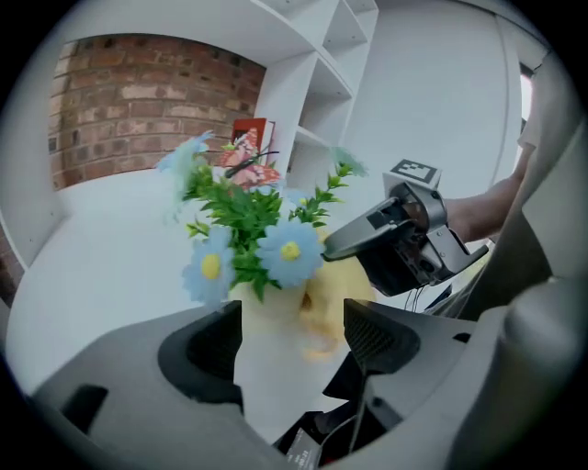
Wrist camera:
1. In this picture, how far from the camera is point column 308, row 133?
It's 373 mm away.
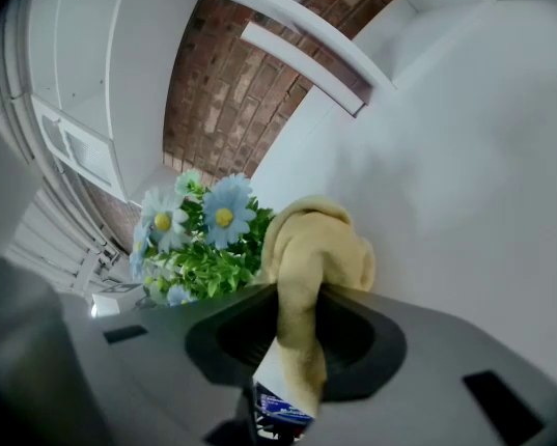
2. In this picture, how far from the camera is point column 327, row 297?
It's 85 mm away.
